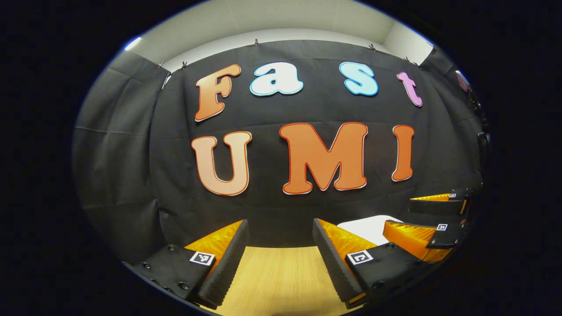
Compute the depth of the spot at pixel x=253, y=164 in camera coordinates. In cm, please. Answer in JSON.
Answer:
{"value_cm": 53.9}
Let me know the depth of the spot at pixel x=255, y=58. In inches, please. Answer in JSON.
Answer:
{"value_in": 20.7}
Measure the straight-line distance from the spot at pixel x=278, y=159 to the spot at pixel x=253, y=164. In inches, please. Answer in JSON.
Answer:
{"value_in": 3.9}
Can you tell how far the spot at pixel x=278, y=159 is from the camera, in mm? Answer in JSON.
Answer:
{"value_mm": 530}
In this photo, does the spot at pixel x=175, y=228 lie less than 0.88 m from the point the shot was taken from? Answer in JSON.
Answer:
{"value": true}
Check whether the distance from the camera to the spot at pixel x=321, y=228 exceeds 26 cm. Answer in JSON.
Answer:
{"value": false}
